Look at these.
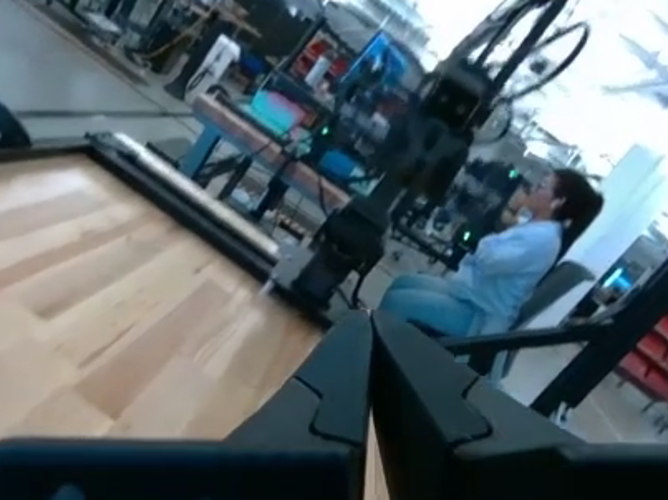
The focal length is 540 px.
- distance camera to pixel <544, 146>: 443.6 cm
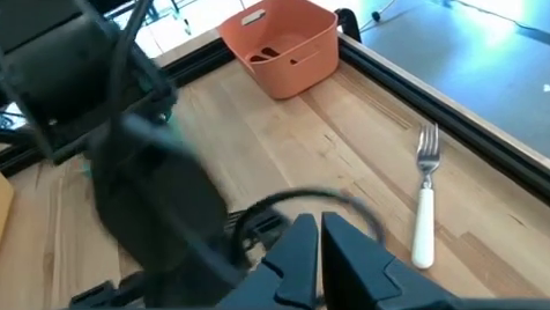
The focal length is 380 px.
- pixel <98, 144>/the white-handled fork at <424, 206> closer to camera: pixel <98, 144>
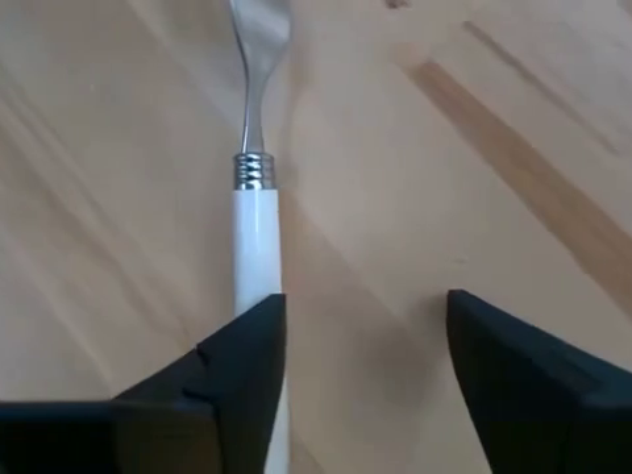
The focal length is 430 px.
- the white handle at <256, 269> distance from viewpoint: 10.5 cm
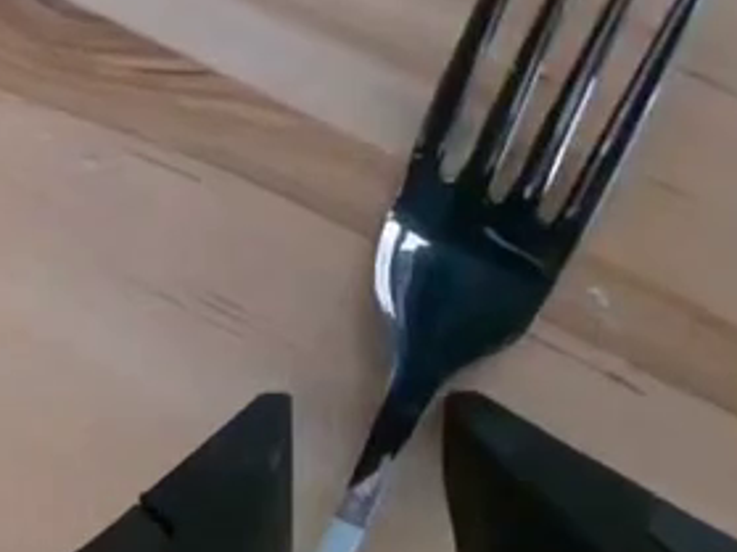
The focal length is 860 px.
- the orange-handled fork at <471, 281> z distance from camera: 9.8 cm
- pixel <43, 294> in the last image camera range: 11.1 cm
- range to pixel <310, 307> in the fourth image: 10.4 cm
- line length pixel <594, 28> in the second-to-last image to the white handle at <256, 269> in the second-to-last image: 9.4 cm
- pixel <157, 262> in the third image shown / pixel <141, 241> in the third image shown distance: 0.8 cm
